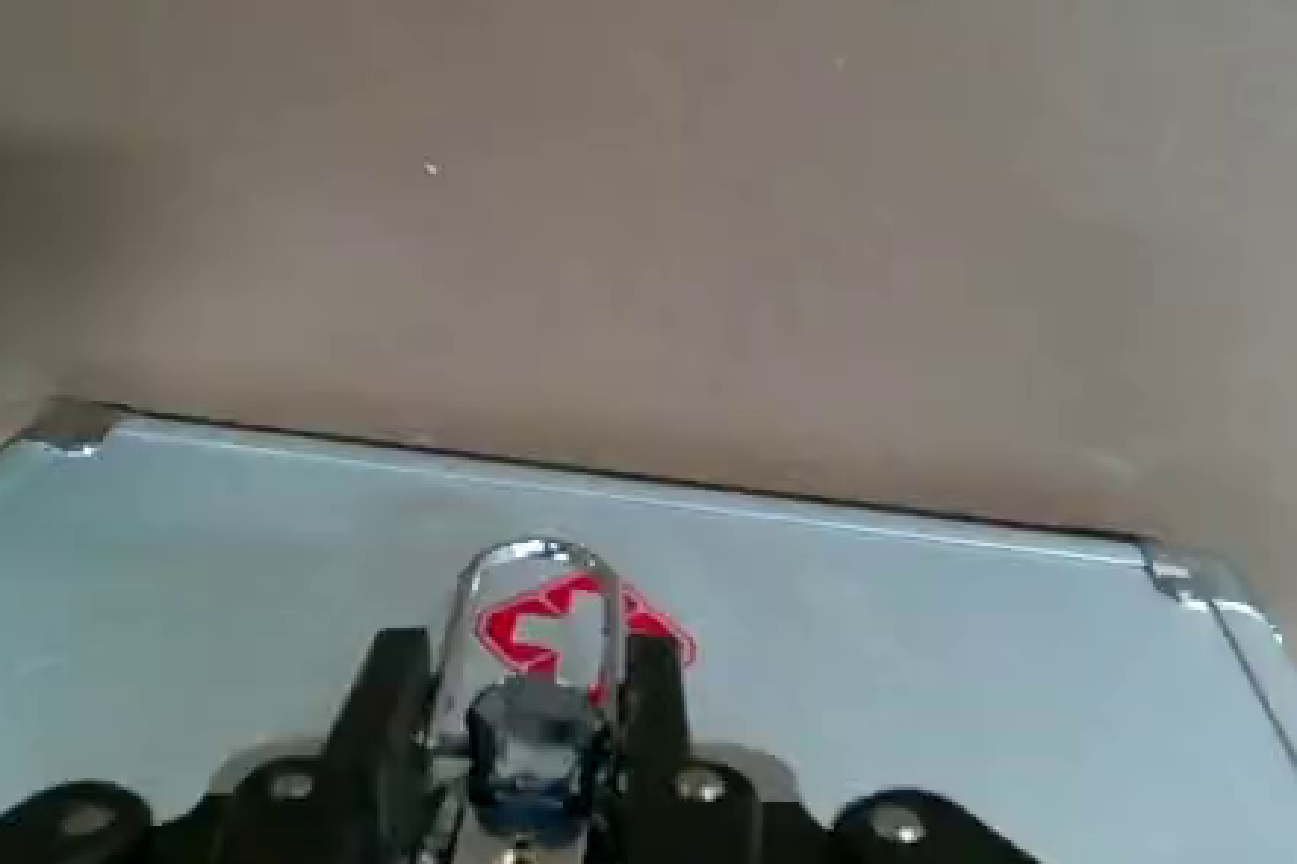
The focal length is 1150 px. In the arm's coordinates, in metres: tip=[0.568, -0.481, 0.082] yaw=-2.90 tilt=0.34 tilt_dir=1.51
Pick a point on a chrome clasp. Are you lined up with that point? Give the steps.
Chrome clasp: pixel (532, 632)
Spot straight below the gripper: (531, 693)
Offset right in the picture: about -0.005 m
Offset up in the picture: about -0.011 m (measured parallel to the ground, though from here the point appears above the landing spot)
Picture right, in the arm's axes = (cos(yaw), sin(yaw)) = (cos(-2.90), sin(-2.90)) = (-0.971, -0.239)
Picture up, in the arm's axes = (-sin(yaw), cos(yaw)) = (0.239, -0.971)
Move = offset right * picture right + offset up * picture up = -0.005 * (-0.971, -0.239) + (-0.011) * (0.239, -0.971) = (0.002, 0.012) m
Goal = tip + move = (0.568, -0.481) + (0.002, 0.012) = (0.570, -0.469) m
Length of the move = sqrt(0.002^2 + 0.012^2) = 0.012 m
Lined up (within 0.02 m)? 0.012 < 0.02, so yes
